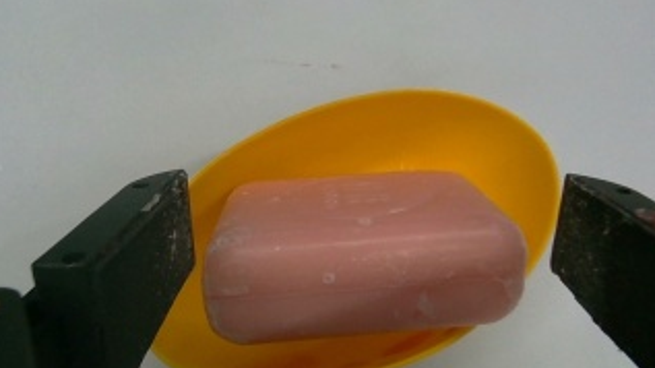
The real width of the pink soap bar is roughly 3.6 centimetres.
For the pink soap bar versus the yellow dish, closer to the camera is the pink soap bar.
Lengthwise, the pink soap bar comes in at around 7.2 centimetres.
